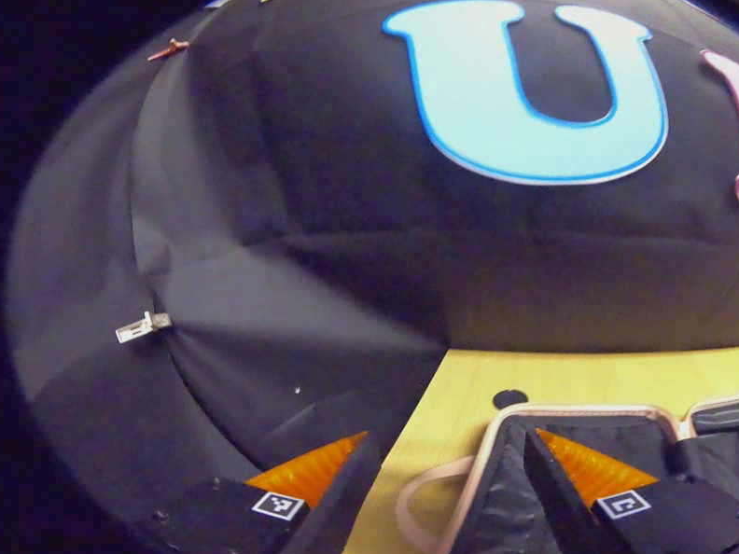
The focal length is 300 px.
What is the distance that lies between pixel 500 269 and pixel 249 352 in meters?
0.389

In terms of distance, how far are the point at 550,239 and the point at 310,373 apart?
425 mm

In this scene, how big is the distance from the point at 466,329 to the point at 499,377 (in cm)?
10.7

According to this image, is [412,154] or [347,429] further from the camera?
[347,429]

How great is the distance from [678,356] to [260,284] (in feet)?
2.381

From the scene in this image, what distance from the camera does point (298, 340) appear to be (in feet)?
1.518

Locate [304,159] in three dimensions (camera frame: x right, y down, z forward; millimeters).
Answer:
(-97, -176, 375)

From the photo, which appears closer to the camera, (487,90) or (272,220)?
(487,90)

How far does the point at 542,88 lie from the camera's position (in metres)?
0.219

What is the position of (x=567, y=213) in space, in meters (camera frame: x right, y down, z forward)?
(0.217, -0.090, 0.283)

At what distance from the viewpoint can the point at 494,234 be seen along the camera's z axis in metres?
0.342

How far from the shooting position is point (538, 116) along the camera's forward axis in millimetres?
238

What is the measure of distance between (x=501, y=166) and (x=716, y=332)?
483 mm

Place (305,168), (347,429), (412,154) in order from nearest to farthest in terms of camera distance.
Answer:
(412,154)
(305,168)
(347,429)

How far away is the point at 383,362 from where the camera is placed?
0.514 meters

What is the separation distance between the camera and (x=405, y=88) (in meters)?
0.277

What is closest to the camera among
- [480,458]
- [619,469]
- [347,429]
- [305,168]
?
[619,469]

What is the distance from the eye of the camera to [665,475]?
0.372 ft

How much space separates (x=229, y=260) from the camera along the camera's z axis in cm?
41.5

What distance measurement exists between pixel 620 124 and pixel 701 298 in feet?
1.018

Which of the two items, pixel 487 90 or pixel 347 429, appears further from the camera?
pixel 347 429

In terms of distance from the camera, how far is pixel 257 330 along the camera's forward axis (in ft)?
1.419

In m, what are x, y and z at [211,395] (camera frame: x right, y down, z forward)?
(-0.262, 0.190, 0.389)
